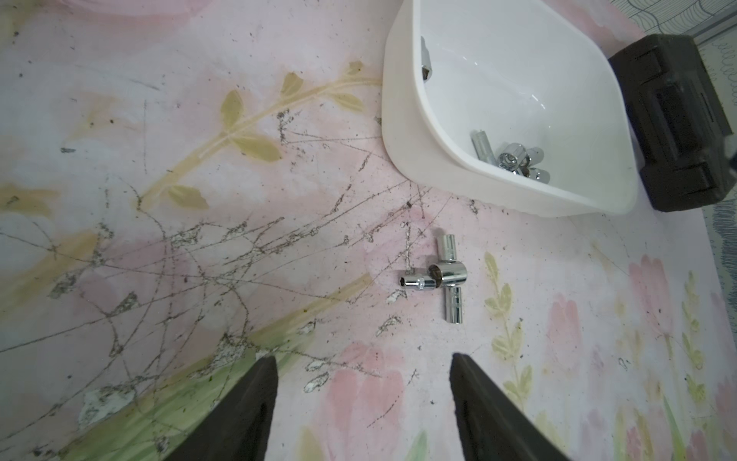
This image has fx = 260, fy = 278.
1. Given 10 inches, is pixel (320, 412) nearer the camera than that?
Yes.
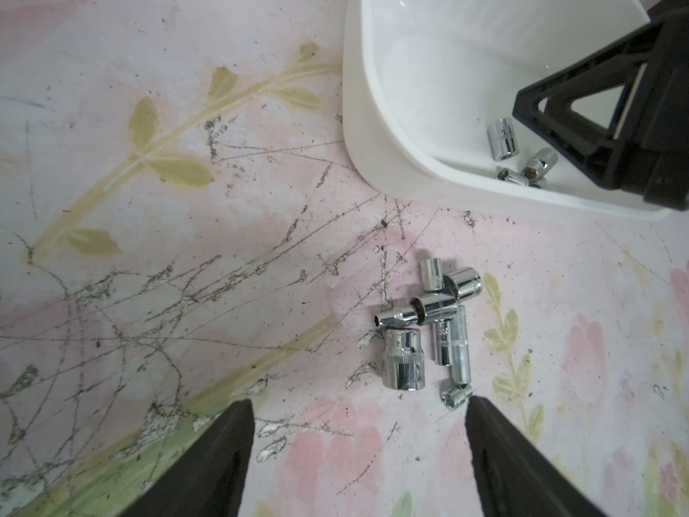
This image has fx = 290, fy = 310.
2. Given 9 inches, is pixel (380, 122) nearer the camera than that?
Yes.
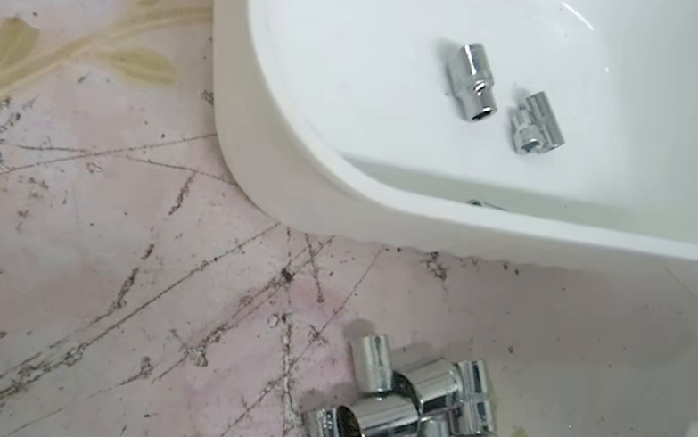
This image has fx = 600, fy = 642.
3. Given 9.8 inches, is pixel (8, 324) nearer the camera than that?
Yes.
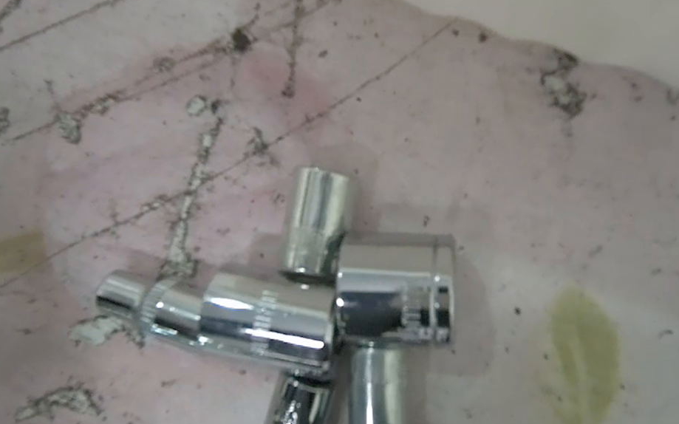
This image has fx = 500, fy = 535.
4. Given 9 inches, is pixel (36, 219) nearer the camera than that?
Yes.
